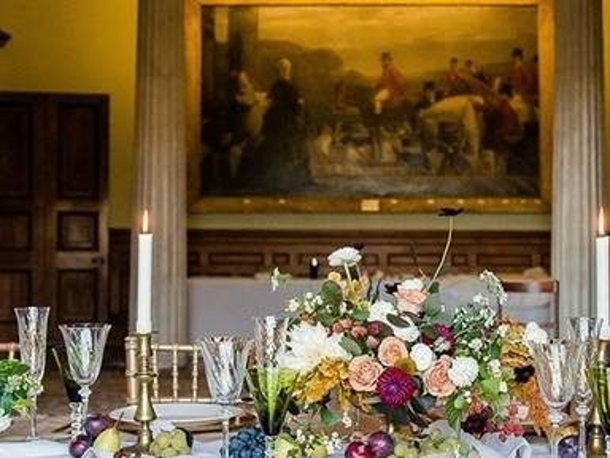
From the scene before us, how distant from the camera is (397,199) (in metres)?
11.5

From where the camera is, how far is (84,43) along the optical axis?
11894 millimetres

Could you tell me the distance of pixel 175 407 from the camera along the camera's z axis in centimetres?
324

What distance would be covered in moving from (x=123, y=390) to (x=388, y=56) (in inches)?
152

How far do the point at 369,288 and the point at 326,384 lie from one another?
0.25 meters

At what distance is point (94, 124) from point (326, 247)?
2.28 m

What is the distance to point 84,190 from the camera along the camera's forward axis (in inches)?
442

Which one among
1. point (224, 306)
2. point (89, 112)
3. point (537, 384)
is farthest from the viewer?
point (89, 112)

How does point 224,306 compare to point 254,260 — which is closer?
point 224,306

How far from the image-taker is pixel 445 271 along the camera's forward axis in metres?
11.0

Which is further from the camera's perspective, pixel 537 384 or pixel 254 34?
pixel 254 34

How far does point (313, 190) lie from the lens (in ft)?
37.9

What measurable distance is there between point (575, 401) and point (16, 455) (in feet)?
3.64

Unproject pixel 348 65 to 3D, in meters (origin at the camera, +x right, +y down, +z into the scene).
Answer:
(0.39, -1.45, 11.57)

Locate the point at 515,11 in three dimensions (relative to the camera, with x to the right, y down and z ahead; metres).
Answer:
(1.87, -1.93, 11.49)

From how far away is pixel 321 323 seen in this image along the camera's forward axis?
248cm

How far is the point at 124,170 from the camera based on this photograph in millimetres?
11993

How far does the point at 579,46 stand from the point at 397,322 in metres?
6.72

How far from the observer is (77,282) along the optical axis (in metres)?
11.3

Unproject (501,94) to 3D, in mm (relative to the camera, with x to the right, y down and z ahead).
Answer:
(1741, -1191, 11489)

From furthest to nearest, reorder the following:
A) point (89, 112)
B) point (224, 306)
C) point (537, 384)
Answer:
point (89, 112), point (224, 306), point (537, 384)

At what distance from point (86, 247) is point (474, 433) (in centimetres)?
905

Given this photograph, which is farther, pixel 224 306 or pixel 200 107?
pixel 200 107
